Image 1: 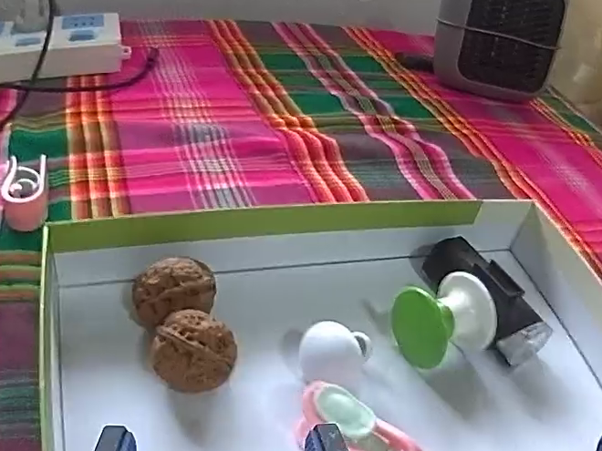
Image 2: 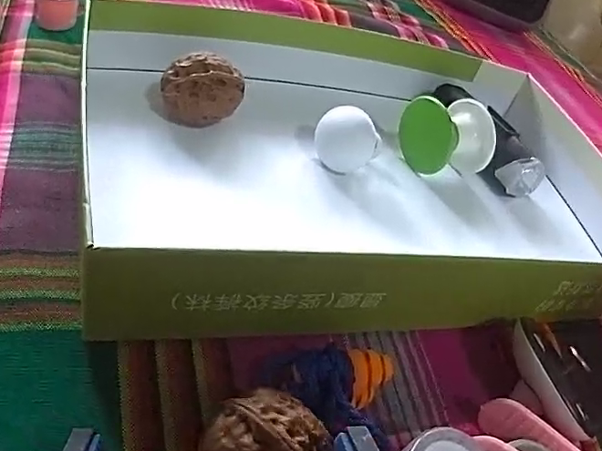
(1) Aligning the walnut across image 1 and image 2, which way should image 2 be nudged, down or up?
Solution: down
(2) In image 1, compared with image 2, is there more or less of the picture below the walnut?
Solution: less
